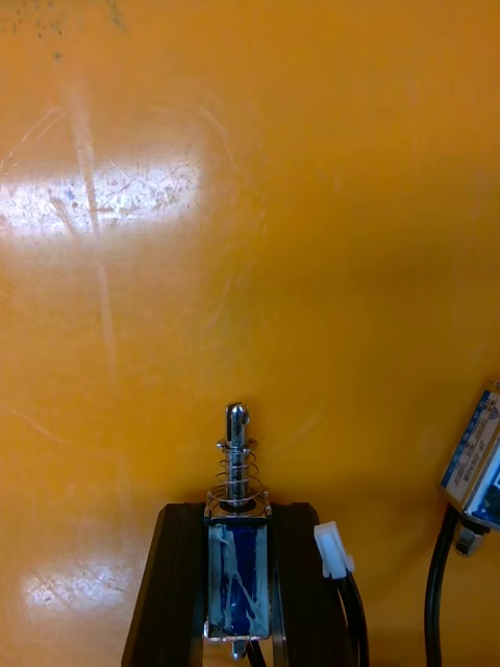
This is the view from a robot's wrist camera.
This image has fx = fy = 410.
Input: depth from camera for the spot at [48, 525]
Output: 0.108 m
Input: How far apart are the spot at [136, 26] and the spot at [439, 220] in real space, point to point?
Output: 0.082 m
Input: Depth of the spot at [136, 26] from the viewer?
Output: 0.091 m
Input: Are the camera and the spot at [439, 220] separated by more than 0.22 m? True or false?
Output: false
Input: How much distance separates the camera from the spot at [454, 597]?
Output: 0.107 m
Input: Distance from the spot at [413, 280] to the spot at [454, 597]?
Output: 0.084 m
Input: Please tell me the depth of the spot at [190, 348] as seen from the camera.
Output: 0.101 m
